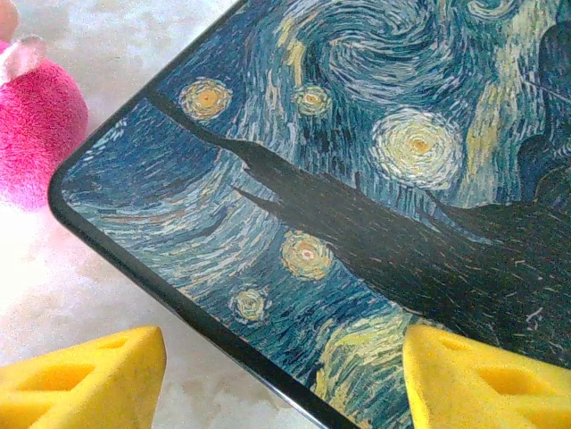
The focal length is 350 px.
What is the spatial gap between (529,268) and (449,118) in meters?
0.055

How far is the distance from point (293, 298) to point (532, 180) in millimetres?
88

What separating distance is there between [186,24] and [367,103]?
180mm

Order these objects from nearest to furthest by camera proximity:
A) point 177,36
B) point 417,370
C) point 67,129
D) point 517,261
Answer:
point 417,370
point 517,261
point 67,129
point 177,36

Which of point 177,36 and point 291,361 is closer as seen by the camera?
point 291,361

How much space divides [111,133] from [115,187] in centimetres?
2.0

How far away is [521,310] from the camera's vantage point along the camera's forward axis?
0.324ft

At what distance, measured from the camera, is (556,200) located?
0.112m

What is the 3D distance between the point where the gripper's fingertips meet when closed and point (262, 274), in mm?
20

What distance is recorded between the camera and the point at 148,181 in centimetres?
10.8

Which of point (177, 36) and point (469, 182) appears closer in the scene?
point (469, 182)

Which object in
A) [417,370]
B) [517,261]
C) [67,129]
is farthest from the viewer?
[67,129]

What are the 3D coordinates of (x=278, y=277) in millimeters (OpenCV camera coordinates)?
(0, 17, 99)

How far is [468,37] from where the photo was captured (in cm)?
13.6

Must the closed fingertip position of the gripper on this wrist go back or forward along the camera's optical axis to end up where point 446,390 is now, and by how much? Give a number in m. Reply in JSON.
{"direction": "back", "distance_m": 0.024}

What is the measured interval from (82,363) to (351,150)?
0.093 m

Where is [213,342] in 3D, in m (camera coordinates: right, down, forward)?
(-0.017, 0.033, 0.093)

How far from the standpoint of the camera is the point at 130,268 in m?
0.098

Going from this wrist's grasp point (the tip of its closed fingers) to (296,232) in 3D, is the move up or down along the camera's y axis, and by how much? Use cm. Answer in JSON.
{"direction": "up", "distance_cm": 3.0}

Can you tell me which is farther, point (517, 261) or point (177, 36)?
point (177, 36)

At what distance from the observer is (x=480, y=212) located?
109 millimetres

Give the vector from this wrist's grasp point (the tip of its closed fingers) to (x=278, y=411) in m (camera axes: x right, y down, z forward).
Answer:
(-0.001, 0.056, 0.069)

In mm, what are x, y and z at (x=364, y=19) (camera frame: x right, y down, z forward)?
(33, -78, 137)

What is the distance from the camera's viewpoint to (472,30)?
138 mm

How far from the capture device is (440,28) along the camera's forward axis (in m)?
0.137

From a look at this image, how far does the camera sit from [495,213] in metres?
0.109

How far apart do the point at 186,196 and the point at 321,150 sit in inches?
1.78
